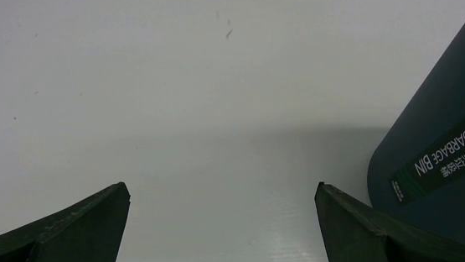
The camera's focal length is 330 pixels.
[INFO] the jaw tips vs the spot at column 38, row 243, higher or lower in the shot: higher
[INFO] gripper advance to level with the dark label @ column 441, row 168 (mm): 42
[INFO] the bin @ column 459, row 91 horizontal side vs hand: right
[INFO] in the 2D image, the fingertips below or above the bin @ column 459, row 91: below
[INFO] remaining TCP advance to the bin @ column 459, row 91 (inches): 2.3
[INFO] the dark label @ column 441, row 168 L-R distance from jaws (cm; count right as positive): 13.8
